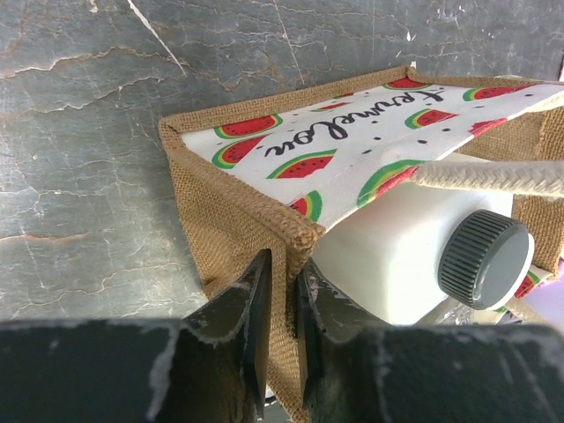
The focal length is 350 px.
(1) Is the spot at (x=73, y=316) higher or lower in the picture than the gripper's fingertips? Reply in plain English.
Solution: In the picture, the spot at (x=73, y=316) appears lower than the gripper's fingertips.
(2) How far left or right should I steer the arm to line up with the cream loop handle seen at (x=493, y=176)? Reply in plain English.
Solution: The side-to-side move that centers the gripper on the cream loop handle seen at (x=493, y=176) is 0.064 meters right.
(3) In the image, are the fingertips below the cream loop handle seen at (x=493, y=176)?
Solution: Yes.
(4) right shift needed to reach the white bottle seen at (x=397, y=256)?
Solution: Yes
